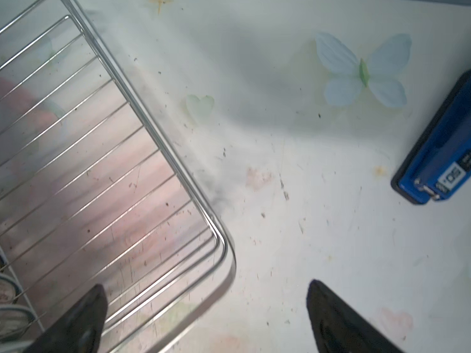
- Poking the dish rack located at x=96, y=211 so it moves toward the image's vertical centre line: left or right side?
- left
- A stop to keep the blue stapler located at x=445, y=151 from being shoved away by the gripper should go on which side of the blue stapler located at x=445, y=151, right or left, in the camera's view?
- right
